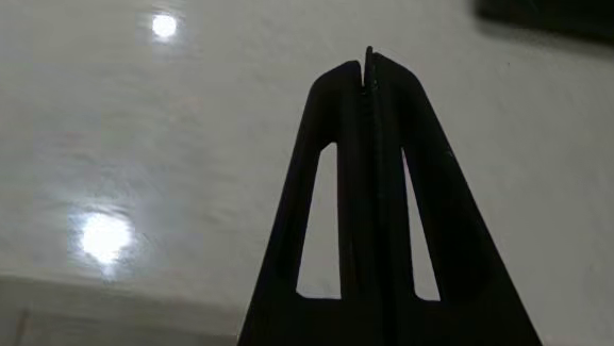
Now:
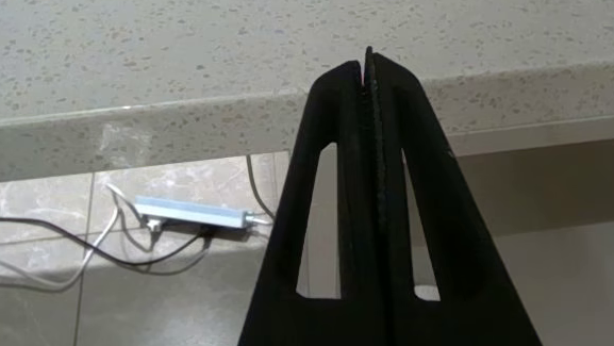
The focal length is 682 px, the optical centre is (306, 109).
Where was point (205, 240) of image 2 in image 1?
hidden
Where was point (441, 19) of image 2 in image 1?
[587, 248]
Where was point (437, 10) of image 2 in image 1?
[585, 230]
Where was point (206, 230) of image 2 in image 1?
hidden
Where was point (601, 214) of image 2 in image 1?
out of view
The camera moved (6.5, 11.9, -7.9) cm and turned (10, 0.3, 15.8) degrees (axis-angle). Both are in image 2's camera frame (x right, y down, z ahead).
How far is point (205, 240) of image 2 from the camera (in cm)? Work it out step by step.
In image 1: hidden, so can't triangulate
Depth by eye ≈ 131.7 cm
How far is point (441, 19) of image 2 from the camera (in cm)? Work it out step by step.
In image 1: (587, 248)
Lens distortion: small
With the camera's turn undone = (587, 248) rotated by (-10, -0.3, -15.8) degrees = (640, 289)
Shift in y = 289 - 19 = 270 px
Pixels from centre = 289 - 109 = 180 px
Depth = (focal length · move down - pixels from centre · move ahead) / shift = (682 · 11.9 - 180 · (-7.9)) / 270 = (8115.8 - (-1422)) / 270 = 9537.8 / 270 = 35.3 cm
